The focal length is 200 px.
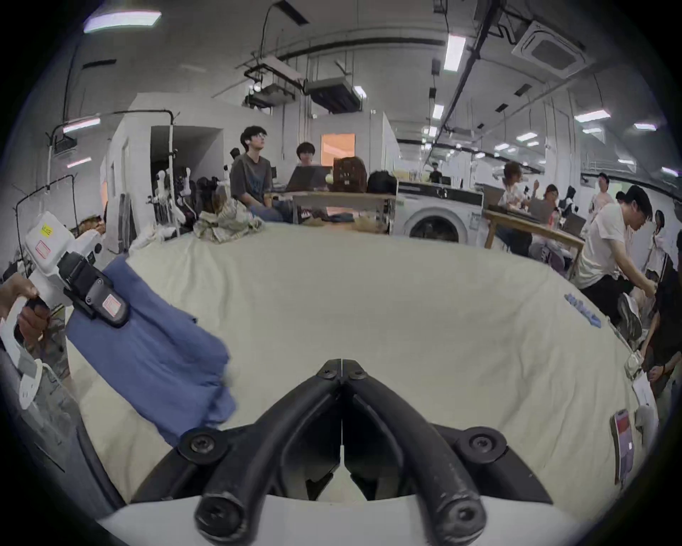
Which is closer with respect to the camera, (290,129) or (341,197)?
(341,197)

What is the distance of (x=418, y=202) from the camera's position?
3.893ft

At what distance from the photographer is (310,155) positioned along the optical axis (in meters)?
2.06

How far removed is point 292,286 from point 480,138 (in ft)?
28.80

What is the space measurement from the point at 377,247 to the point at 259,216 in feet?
4.14

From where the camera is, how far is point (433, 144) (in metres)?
5.89

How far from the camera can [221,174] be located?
3931mm

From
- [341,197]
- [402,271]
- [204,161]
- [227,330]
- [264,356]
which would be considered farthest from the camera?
[204,161]

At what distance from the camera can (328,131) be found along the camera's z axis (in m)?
5.31

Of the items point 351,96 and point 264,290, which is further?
point 351,96

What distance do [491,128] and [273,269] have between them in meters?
9.14

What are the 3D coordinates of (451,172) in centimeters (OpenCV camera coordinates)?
(401.8, -365.2, 603.3)

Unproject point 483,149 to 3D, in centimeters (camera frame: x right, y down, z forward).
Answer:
(537.0, -464.4, 537.2)

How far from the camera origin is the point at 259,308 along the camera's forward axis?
14.61 inches

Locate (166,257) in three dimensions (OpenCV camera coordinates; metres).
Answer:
(-0.670, -0.059, 0.587)

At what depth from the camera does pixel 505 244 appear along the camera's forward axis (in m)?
1.74

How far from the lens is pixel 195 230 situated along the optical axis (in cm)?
85.0

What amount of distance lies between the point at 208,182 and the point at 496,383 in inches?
205.39

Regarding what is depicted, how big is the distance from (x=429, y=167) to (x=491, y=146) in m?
2.83

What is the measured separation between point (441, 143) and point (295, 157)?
520.5 centimetres

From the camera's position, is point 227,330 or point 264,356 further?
point 227,330

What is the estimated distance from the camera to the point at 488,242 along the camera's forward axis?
1.15 metres

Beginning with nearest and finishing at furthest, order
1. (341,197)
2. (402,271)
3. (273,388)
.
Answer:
(273,388) → (402,271) → (341,197)
